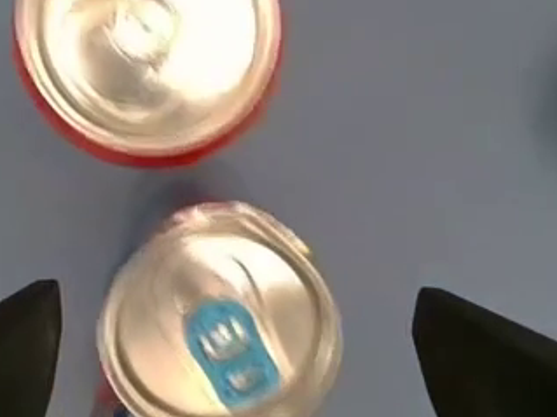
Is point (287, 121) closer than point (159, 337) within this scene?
No

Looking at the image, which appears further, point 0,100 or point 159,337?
point 0,100

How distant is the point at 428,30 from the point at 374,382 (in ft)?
0.534

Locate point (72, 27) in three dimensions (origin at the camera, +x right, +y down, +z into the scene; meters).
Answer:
(-0.046, -0.041, 0.121)

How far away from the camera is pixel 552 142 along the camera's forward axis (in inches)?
10.93

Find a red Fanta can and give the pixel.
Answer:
(151, 30)

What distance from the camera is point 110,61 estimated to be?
0.405 ft

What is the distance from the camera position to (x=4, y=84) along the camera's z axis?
0.222 metres

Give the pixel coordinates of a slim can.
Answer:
(210, 328)

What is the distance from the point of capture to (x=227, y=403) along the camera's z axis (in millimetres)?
132

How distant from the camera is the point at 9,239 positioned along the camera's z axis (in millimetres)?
232

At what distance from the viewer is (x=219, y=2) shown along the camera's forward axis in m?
0.128

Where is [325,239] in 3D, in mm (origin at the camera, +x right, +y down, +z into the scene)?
(20, 14, 263)

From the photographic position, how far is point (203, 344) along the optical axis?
0.130m

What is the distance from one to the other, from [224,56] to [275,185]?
12.7 cm

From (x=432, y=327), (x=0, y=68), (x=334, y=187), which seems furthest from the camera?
(x=334, y=187)

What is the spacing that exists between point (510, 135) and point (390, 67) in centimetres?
6.4

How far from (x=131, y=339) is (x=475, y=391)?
7.3 centimetres

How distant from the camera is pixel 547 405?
7.7cm
